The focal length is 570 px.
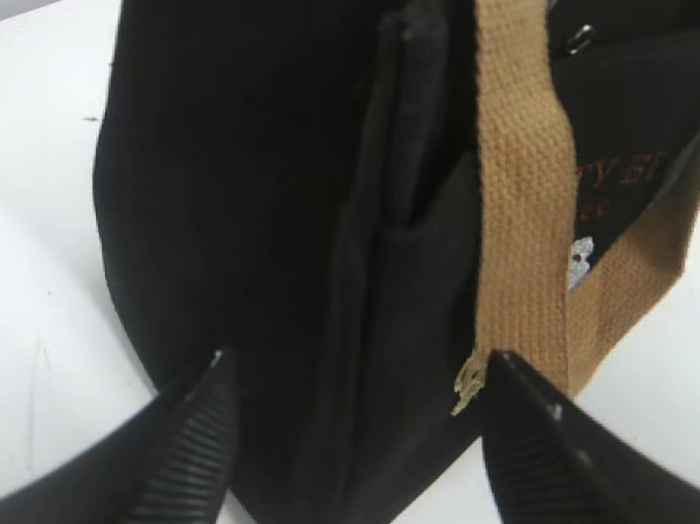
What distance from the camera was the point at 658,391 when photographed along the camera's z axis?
204 millimetres

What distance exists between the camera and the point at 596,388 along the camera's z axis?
0.655 feet

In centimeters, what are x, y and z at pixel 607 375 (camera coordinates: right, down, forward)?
(9.0, 4.0, 20.3)

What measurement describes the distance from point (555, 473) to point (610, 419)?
0.127 metres

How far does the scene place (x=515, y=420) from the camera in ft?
0.325

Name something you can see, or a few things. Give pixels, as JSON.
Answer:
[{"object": "tan handle", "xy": [519, 211]}]

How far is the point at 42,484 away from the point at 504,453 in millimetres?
74

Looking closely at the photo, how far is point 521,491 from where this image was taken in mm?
98

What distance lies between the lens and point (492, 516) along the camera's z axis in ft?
0.560

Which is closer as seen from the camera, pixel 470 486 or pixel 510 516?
pixel 510 516

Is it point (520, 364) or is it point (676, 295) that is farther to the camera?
point (676, 295)

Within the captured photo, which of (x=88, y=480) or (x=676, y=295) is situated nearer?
(x=88, y=480)

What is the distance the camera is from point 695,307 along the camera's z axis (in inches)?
8.96

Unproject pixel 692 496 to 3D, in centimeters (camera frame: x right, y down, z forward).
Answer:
(4.1, 2.8, 7.1)

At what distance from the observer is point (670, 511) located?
0.067 m

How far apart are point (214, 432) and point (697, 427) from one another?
17.4cm

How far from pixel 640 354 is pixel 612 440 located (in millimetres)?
144

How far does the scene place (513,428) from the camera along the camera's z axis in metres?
0.101
